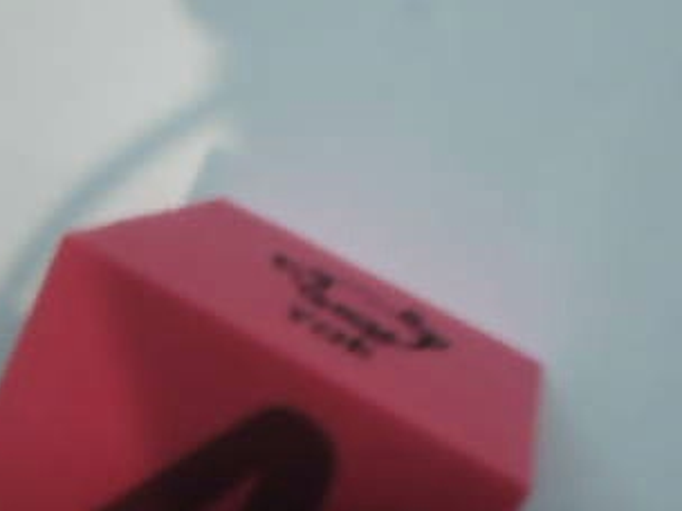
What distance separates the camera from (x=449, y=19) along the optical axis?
0.452 ft

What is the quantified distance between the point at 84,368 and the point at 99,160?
5.7cm

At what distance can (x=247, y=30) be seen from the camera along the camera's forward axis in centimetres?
14.3

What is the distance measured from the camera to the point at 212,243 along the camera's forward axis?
0.119 meters

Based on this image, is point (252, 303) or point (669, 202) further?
point (669, 202)

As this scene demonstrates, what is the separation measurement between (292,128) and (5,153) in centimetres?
4.4

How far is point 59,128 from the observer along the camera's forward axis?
0.493ft

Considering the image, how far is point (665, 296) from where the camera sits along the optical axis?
0.445 feet

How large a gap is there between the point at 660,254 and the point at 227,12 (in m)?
0.067

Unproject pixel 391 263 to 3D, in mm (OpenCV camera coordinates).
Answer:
(7, 1, 142)

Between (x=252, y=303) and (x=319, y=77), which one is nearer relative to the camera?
(x=252, y=303)

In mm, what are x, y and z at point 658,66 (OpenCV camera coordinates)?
(41, -24, 133)

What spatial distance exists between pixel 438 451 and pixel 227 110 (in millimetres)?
69

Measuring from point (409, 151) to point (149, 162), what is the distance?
0.038 metres

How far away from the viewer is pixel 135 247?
0.340 ft

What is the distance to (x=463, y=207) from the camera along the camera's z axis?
14.0 centimetres

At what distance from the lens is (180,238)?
115 millimetres

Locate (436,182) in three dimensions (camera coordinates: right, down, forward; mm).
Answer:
(13, -10, 140)

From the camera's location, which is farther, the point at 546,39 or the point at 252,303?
the point at 546,39

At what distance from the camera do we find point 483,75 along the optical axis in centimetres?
13.7
